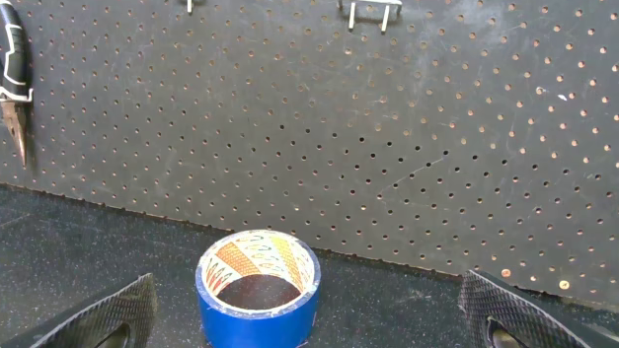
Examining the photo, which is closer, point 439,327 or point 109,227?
point 439,327

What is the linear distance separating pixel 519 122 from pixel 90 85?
429 millimetres

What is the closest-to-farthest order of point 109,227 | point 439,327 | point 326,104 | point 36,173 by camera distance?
point 439,327, point 326,104, point 109,227, point 36,173

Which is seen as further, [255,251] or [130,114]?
[130,114]

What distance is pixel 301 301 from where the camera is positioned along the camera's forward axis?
22.0cm

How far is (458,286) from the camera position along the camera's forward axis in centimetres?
30.8

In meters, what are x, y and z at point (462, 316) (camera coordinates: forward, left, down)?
(0.278, -0.133, 0.124)

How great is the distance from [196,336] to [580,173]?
35.3 centimetres

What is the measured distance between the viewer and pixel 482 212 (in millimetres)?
307

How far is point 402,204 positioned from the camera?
31.8 cm

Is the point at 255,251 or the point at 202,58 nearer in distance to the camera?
the point at 255,251

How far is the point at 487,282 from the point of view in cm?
8.7

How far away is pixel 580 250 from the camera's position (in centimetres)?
29.9

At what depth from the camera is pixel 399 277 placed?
313 mm

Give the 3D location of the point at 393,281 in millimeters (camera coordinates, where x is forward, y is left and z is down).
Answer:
(307, -80, 103)

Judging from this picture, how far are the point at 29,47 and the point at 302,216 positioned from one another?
0.34m

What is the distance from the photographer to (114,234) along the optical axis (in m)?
0.33

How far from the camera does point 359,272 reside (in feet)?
1.03

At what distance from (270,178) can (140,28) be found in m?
0.20

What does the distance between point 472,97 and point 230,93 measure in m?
0.23

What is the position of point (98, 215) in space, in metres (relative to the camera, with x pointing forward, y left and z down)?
(0.350, 0.230, 0.045)

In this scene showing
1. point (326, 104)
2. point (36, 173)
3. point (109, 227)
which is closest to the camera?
point (326, 104)

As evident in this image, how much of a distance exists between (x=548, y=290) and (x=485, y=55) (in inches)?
9.14
